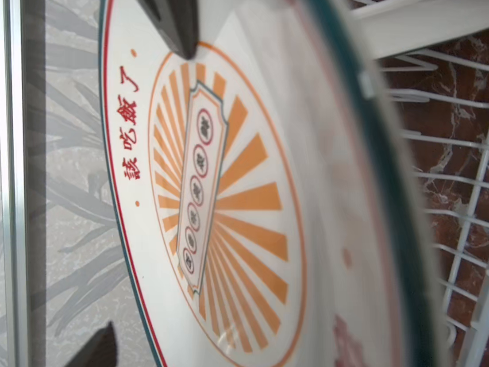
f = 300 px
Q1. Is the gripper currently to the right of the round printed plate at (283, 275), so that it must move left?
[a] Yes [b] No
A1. b

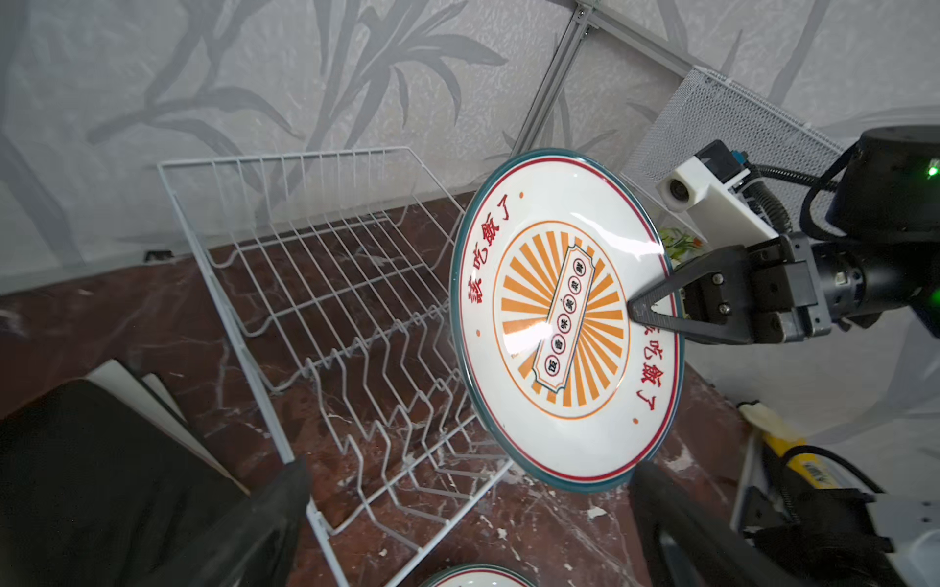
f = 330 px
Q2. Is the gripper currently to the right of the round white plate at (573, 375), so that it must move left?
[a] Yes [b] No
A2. b

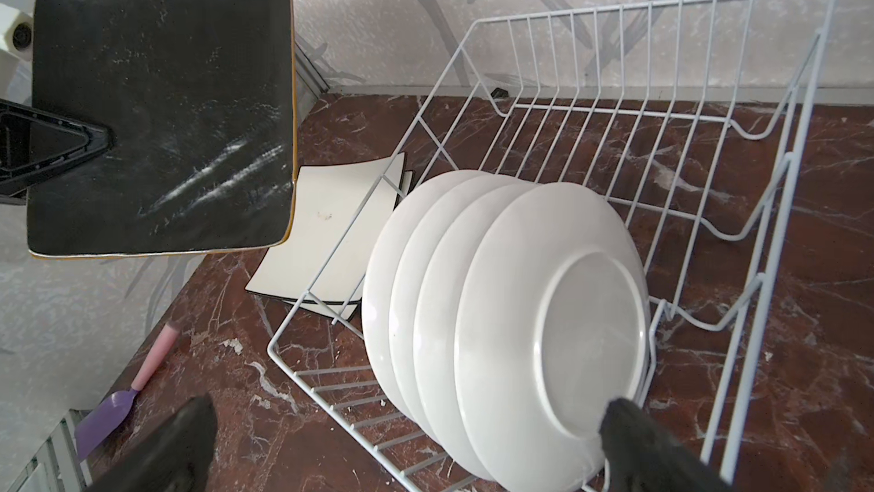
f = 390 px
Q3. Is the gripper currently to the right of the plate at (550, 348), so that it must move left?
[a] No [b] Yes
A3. a

